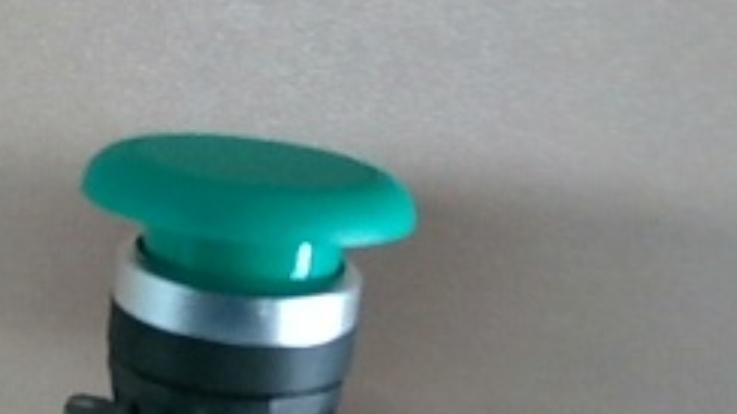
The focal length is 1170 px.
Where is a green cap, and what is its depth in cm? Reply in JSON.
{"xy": [240, 213], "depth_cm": 12.9}
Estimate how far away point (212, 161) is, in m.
0.141
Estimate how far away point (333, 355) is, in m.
0.136
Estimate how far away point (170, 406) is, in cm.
13.3
